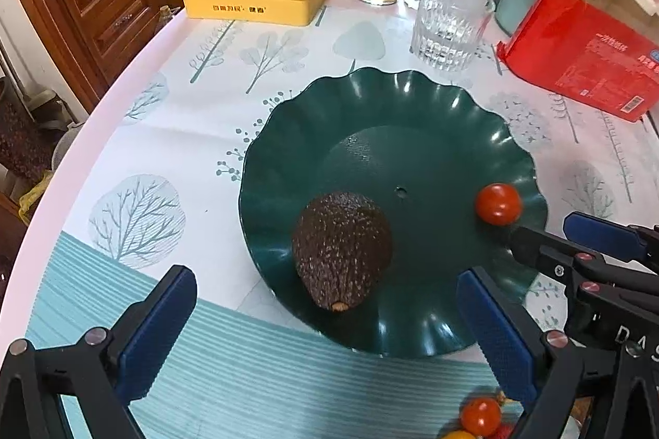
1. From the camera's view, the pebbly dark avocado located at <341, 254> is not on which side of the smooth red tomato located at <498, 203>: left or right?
right
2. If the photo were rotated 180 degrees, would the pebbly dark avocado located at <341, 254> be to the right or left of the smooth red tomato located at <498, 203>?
right
